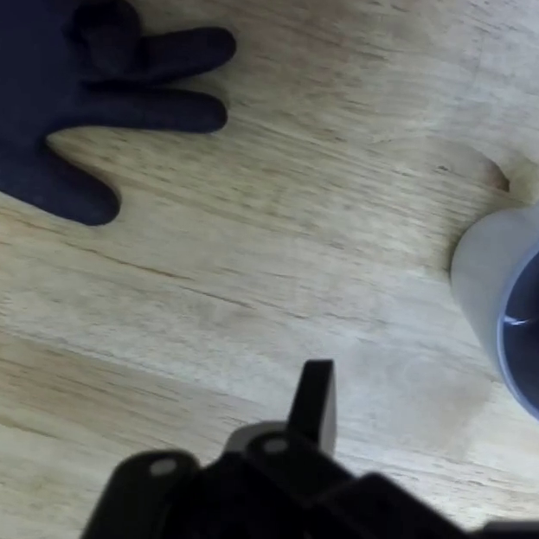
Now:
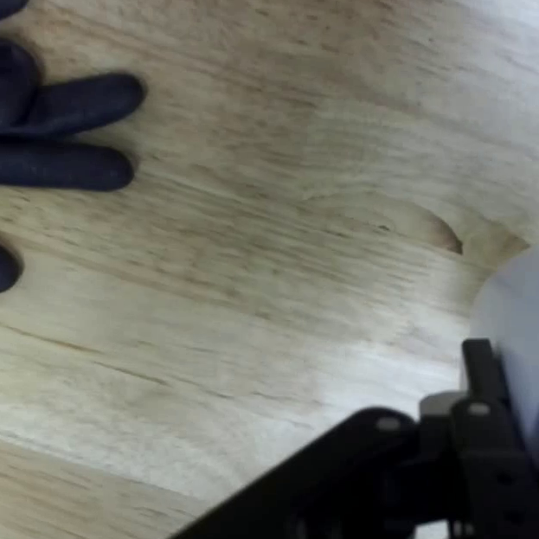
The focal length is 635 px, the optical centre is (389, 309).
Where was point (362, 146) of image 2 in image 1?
[425, 96]
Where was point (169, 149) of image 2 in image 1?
[255, 96]
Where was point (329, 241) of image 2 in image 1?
[395, 180]
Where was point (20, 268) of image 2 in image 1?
[119, 203]
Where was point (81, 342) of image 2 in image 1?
[173, 270]
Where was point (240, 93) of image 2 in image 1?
[320, 46]
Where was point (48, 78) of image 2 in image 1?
[146, 29]
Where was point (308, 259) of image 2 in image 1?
[376, 196]
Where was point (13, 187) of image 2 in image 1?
[113, 129]
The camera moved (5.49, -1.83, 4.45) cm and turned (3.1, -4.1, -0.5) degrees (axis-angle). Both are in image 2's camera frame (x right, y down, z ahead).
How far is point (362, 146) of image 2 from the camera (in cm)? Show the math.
In image 1: (425, 96)
Lens distortion: small
Corrected for the turn = (425, 96) rotated by (-3.1, 4.1, 0.5) degrees = (472, 133)
Shift in x = 472 - 362 = 110 px
Pixels from centre = 472 - 389 = 83 px
Depth = (focal length * move right - pixels from centre * move ahead) / shift = (635 * 5.49 - 83 * 4.45) / 110 = (3486.15 - 369.35) / 110 = 3116.8 / 110 = 28.3 cm
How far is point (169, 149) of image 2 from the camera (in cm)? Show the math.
In image 1: (255, 96)
Lens distortion: small
Corrected for the turn = (255, 96) rotated by (-3.1, 4.1, 0.5) degrees = (305, 135)
Shift in x = 305 - 169 = 136 px
Pixels from centre = 305 - 389 = -84 px
Depth = (focal length * move right - pixels from centre * move ahead) / shift = (635 * 5.49 - (-84) * 4.45) / 136 = (3486.15 - (-373.8)) / 136 = 3859.95 / 136 = 28.4 cm
